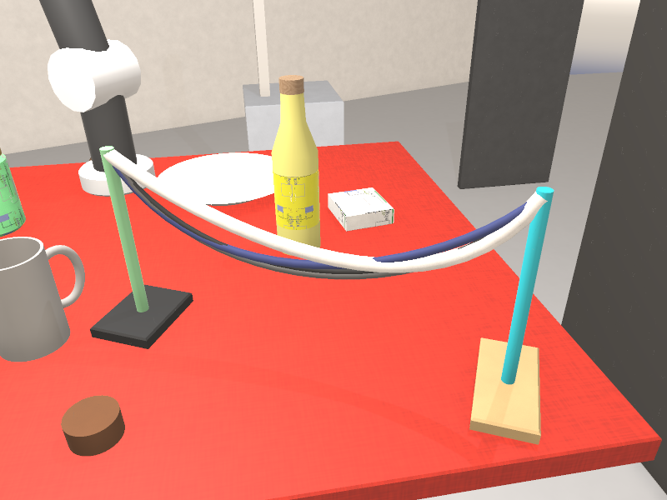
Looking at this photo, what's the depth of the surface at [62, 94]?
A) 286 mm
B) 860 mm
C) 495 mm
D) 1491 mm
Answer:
B) 860 mm
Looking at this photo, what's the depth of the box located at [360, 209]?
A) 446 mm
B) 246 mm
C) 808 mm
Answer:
C) 808 mm
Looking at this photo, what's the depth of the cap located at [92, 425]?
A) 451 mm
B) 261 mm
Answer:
A) 451 mm
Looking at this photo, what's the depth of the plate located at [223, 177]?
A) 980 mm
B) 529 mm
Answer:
A) 980 mm
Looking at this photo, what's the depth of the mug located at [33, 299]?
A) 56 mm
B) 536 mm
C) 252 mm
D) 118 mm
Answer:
B) 536 mm
